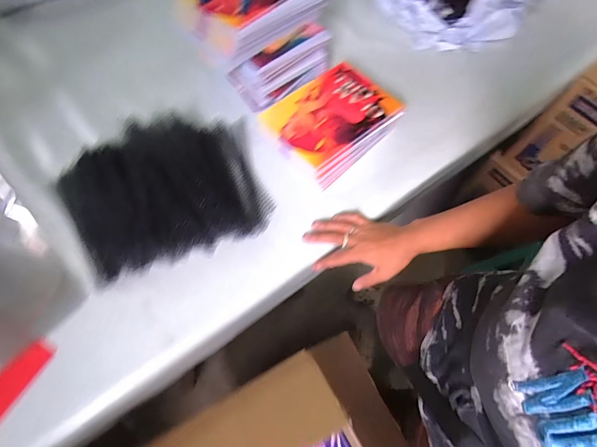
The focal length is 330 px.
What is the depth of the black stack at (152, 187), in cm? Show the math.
Opposite edges: (71, 218), (249, 159)
Actual size ≈ 28.3 cm
Size in the image = sqrt((249 - 71)^2 + (218 - 159)^2) = 188 px
Depth = focal length * actual size / size in the image = 330 * 28.3 / 188 = 49.7 cm
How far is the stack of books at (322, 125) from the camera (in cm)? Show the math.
Opposite edges: (292, 150), (371, 79)
Actual size ≈ 17.8 cm
Size in the image = sqrt((371 - 292)^2 + (150 - 79)^2) = 106 px
Depth = focal length * actual size / size in the image = 330 * 17.8 / 106 = 55.4 cm
